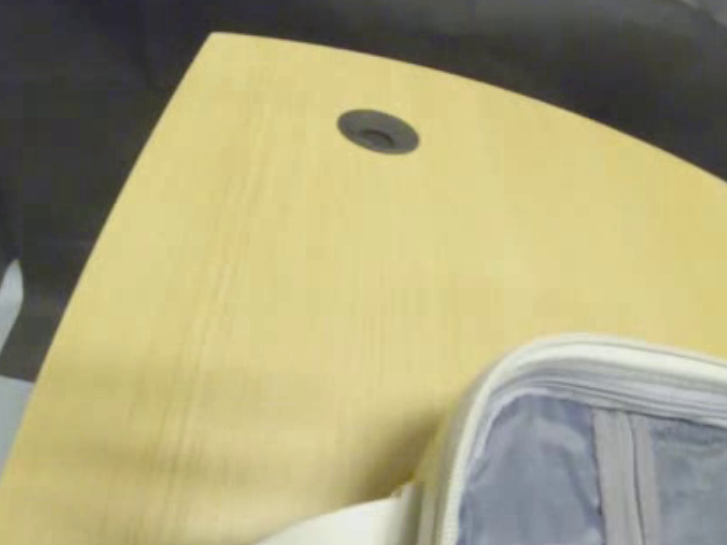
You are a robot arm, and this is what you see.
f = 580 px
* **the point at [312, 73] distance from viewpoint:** 474 millimeters.
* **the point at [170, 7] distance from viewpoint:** 679 millimeters.
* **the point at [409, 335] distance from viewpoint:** 282 millimeters.
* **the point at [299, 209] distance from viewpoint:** 334 millimeters.
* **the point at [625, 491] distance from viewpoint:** 185 millimeters.
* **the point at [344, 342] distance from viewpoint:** 269 millimeters.
